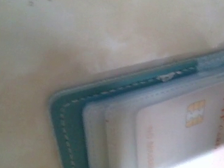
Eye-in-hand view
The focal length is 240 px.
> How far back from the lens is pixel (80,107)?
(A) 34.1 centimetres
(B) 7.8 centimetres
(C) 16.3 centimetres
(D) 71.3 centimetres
(B)
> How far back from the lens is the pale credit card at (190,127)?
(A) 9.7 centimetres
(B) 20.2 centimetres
(A)
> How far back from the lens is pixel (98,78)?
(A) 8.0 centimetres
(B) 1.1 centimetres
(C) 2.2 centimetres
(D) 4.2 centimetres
(A)
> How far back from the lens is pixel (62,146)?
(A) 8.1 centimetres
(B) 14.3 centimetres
(A)
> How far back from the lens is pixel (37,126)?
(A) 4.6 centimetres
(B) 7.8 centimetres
(B)
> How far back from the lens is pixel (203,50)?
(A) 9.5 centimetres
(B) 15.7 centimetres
(A)
